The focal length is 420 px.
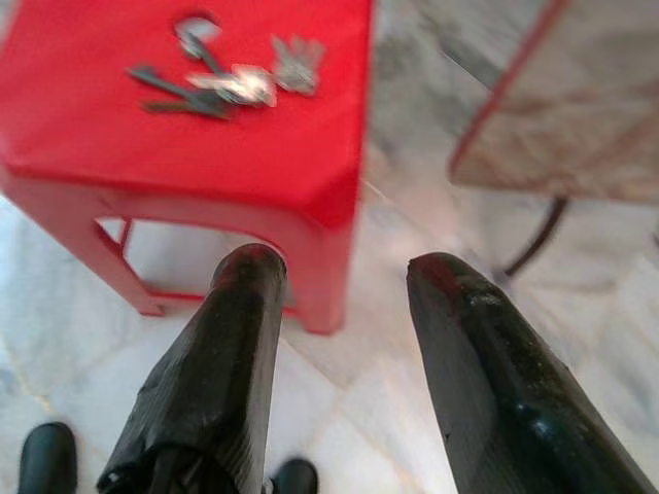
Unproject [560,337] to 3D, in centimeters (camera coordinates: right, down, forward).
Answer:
(41.0, 16.8, 71.1)

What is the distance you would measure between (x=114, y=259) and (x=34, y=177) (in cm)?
16.7

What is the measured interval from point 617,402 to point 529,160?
51.0 cm

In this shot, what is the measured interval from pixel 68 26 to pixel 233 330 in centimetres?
33.6

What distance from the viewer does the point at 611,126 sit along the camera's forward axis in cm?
37.5

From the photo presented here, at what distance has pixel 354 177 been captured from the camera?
0.281m

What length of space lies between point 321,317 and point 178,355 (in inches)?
19.62

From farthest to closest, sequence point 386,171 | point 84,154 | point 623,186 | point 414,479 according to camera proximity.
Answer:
point 386,171
point 414,479
point 623,186
point 84,154

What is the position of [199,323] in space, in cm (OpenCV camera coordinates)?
(-2.0, 1.3, 6.5)

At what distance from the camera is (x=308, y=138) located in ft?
0.913

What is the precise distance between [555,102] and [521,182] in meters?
0.143

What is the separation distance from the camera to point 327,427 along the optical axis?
638 millimetres

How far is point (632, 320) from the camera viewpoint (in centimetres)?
73.3

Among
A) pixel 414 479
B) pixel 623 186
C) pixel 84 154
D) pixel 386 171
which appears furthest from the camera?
pixel 386 171

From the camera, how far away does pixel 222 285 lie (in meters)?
0.074

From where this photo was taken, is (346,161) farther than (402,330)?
No

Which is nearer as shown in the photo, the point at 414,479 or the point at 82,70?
the point at 82,70

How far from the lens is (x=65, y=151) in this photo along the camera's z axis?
0.269m

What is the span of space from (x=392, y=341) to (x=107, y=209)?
510 mm

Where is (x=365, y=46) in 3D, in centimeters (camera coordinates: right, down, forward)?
(3.0, -14.6, 31.0)

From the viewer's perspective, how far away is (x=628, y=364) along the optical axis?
2.309ft

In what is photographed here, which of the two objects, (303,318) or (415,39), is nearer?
(303,318)

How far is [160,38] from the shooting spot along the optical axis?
0.297 meters
